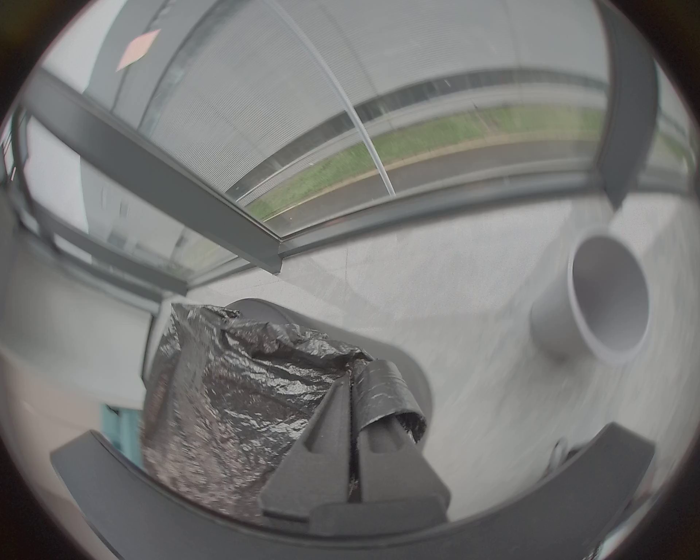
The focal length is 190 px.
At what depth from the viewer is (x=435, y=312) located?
491mm

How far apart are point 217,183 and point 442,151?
0.718 metres

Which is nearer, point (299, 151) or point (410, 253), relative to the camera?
point (299, 151)

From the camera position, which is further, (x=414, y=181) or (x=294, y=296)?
(x=294, y=296)

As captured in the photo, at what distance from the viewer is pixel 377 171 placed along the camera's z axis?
0.516 meters

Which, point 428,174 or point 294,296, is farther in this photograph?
point 294,296

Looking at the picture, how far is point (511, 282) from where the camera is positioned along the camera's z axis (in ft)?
1.357

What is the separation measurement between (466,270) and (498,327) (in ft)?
0.586

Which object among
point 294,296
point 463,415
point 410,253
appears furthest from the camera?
point 294,296

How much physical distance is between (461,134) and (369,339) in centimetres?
63.7

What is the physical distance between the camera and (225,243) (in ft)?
1.940

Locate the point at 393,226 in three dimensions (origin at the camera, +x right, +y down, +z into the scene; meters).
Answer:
(0.148, -0.187, 0.624)

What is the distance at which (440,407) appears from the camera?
0.398 meters

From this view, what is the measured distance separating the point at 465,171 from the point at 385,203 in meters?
0.285

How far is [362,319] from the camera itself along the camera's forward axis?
0.585 m

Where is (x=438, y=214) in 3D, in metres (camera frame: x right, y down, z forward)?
(0.281, -0.213, 0.553)

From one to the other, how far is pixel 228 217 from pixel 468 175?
83.1 cm

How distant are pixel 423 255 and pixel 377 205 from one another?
241 mm

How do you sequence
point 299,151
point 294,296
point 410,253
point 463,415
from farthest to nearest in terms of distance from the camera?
point 294,296, point 410,253, point 299,151, point 463,415

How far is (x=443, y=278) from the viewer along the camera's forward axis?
20.04 inches

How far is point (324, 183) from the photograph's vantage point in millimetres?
563

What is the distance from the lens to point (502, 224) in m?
0.466

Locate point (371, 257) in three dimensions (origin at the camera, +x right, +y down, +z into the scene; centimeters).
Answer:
(7.4, -8.3, 64.7)
